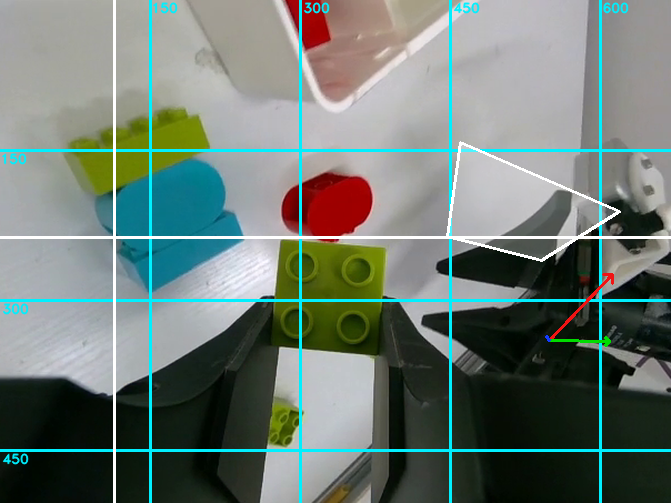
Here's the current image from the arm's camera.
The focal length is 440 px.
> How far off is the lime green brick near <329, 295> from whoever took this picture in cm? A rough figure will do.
~13 cm.
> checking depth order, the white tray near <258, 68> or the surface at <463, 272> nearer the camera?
The white tray near <258, 68>.
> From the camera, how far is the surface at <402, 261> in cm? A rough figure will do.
~42 cm.
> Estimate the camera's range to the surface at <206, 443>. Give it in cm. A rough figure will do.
~7 cm.
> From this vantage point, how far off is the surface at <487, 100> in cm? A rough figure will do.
~46 cm.
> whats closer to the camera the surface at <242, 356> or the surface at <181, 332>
The surface at <242, 356>.
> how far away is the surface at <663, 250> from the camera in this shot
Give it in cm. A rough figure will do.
~22 cm.
